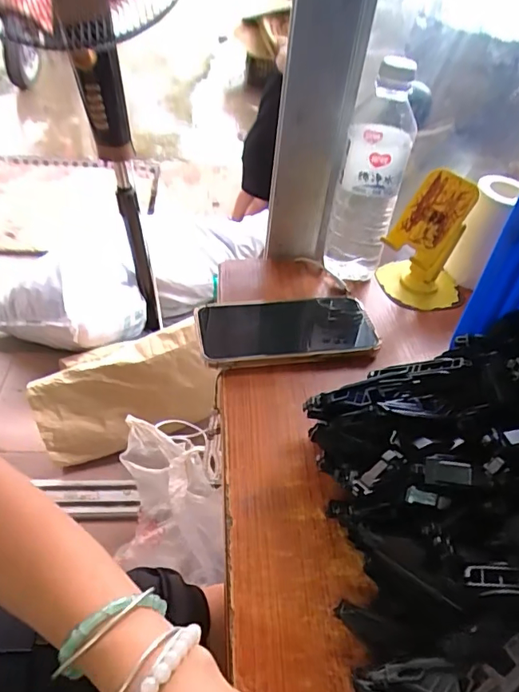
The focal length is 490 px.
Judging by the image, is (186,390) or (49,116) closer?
(186,390)

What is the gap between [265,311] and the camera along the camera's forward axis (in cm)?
59.7

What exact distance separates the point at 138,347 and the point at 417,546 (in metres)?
0.775

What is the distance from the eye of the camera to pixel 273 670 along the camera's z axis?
27.2cm

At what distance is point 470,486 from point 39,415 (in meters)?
0.880

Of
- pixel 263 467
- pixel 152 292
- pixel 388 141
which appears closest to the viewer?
pixel 263 467

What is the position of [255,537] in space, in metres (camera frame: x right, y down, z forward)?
(-0.002, 0.128, 0.329)

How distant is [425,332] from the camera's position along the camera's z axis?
618 millimetres

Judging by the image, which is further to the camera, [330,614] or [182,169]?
[182,169]

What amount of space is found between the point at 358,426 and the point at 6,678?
314 mm

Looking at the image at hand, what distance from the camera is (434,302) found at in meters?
0.565

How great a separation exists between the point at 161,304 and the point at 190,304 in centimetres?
7.7

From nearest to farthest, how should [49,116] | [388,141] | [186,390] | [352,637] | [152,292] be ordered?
1. [352,637]
2. [388,141]
3. [186,390]
4. [152,292]
5. [49,116]

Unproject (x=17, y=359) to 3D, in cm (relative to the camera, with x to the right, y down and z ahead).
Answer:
(-60.1, 3.3, 122.0)

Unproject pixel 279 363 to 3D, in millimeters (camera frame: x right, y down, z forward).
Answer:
(18, 16, 447)

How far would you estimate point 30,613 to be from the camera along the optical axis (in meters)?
0.261

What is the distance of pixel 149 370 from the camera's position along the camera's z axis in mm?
975

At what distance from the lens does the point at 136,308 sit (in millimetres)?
1181

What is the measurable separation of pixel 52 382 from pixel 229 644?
0.795 metres

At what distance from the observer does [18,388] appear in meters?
1.154

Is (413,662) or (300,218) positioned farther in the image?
(300,218)

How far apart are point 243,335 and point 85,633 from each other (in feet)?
1.416

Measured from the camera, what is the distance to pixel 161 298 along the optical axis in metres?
1.320
